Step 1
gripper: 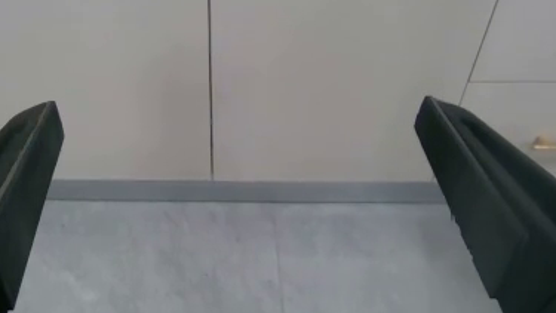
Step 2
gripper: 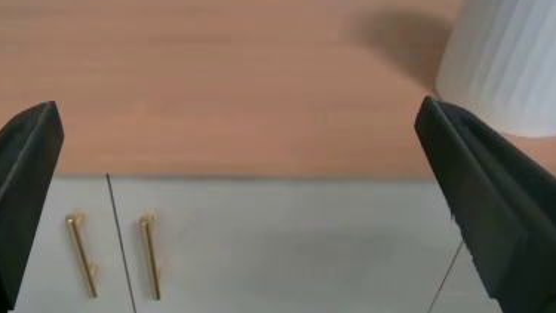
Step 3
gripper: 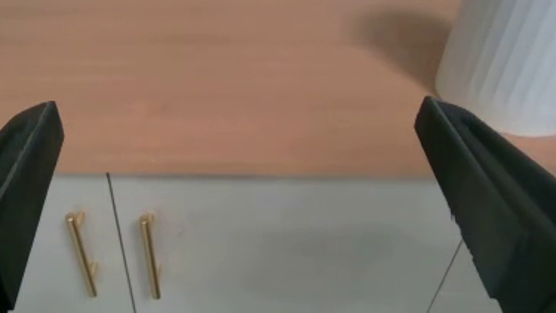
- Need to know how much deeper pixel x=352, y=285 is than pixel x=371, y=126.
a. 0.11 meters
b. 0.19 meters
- a.
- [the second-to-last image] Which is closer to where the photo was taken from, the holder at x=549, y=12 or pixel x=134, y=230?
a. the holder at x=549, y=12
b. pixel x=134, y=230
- a.
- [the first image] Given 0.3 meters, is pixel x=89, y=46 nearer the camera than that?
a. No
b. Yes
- a.
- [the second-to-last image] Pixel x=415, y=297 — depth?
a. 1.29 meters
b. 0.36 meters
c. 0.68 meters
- c.
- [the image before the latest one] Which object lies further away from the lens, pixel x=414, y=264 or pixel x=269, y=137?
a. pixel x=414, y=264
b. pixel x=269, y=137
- a.
